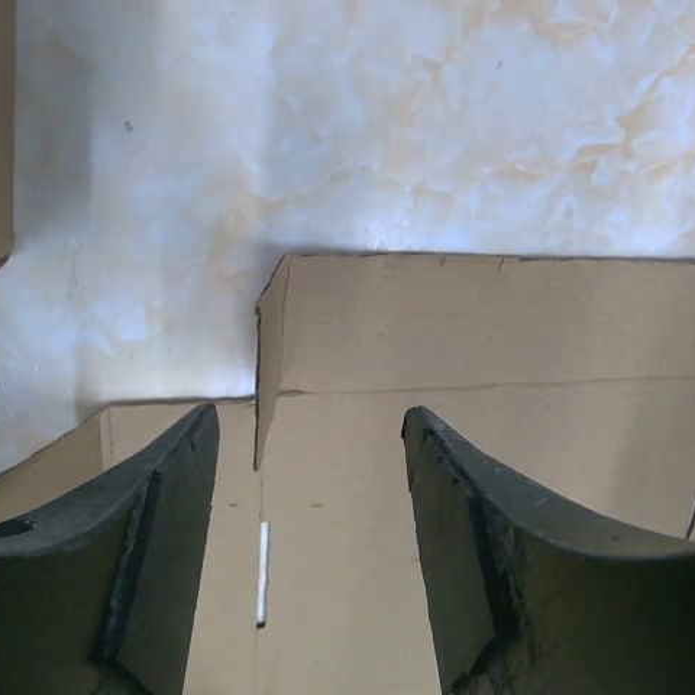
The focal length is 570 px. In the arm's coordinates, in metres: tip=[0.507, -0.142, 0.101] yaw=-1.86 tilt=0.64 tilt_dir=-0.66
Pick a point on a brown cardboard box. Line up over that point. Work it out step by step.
Brown cardboard box: pixel (604, 377)
Going straight down, the gripper lands at: (269, 345)
Offset right in the image ≈ 0.166 m
Offset up in the image ≈ -0.032 m
Image right, in the arm's axes = (cos(yaw), sin(yaw)) = (cos(-1.86), sin(-1.86)) = (-0.285, -0.958)
Image up, in the arm's axes = (-sin(yaw), cos(yaw)) = (0.958, -0.285)
Move = offset right × image right + offset up × image up = 0.166 × (-0.285, -0.958) + (-0.032) × (0.958, -0.285) = (-0.078, -0.150) m
Target = tip + move = (0.507, -0.142) + (-0.078, -0.150) = (0.429, -0.292) m
Distance to move = √((-0.078)² + (-0.150)²) = 0.169 m
Lined up before the move (within 0.02 m)? 0.169 ≥ 0.02, so no
